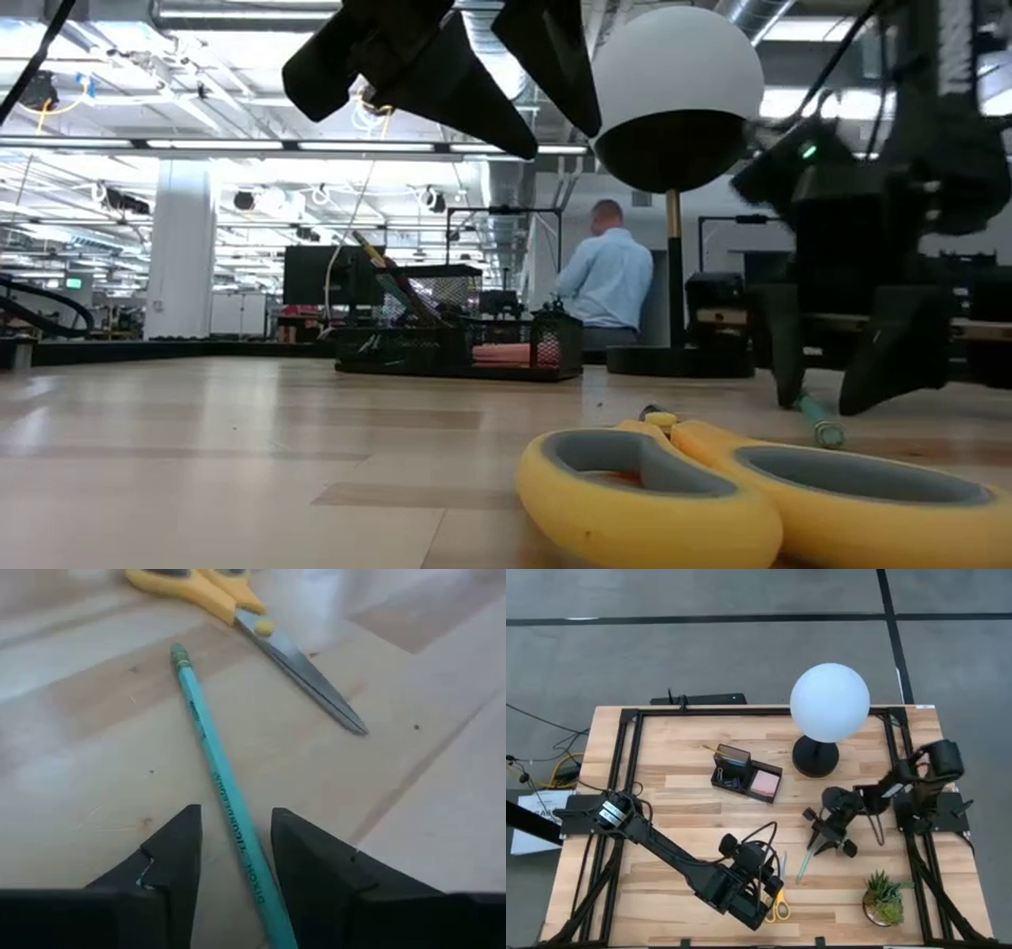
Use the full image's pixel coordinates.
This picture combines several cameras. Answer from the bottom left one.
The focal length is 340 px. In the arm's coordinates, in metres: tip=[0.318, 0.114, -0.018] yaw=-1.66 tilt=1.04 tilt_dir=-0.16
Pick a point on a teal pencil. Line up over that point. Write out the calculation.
Teal pencil: at (219, 780)
Where the gripper would land: (237, 819)
Gap right in the image ~ -0.006 m
Gap up in the image ~ 0.011 m
Image right, in the arm's axes = (cos(yaw), sin(yaw)) = (cos(-1.66), sin(-1.66)) = (-0.089, -0.996)
Image up, in the arm's axes = (-sin(yaw), cos(yaw)) = (0.996, -0.089)
Move = gap right * image right + gap up * image up = -0.006 * (-0.089, -0.996) + 0.011 * (0.996, -0.089) = (0.011, 0.005) m
Goal = tip + move = (0.318, 0.114) + (0.011, 0.005) = (0.329, 0.119) m
Distance to move = sqrt(0.011**2 + 0.005**2) = 0.012 m
Lined up before the move (within 0.02 m)? 0.012 < 0.02, so yes
